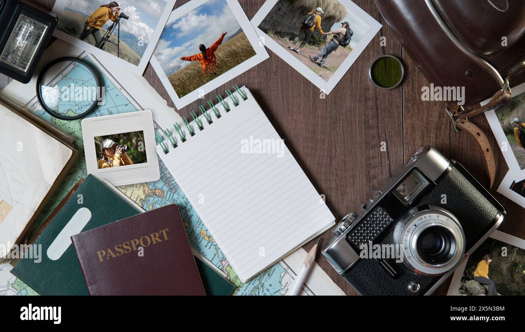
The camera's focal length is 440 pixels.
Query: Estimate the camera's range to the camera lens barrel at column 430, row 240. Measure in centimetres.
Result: about 31.7 centimetres
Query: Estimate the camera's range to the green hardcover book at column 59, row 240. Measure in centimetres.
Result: about 34.3 centimetres
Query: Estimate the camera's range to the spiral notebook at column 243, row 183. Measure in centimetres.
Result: about 34.7 centimetres
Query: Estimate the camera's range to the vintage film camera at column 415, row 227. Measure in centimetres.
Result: about 30.6 centimetres
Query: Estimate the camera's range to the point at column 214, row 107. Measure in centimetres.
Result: about 34.8 centimetres
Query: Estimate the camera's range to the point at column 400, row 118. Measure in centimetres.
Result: about 35.6 centimetres
